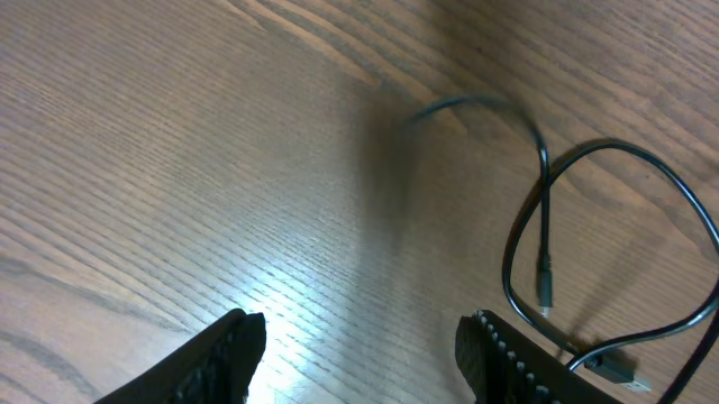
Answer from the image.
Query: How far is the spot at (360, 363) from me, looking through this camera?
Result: roughly 22.1 centimeters
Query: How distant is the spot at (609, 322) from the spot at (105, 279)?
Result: roughly 30.8 centimeters
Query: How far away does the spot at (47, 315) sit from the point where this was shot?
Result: roughly 21.8 centimeters
